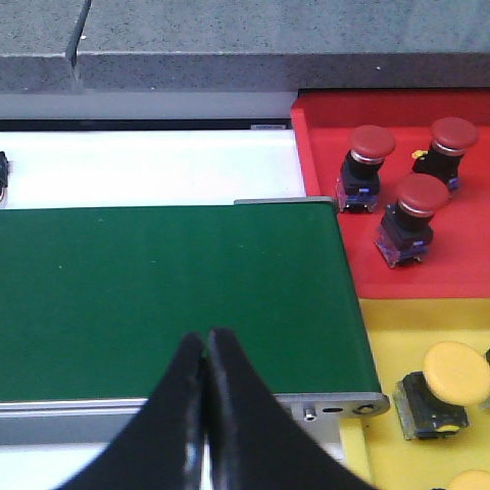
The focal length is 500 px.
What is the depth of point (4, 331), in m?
0.316
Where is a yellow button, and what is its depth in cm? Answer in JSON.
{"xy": [457, 375], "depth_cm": 28.4}
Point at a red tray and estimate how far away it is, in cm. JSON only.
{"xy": [480, 257], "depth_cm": 42.7}
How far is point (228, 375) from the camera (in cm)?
9.0
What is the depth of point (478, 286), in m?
0.376
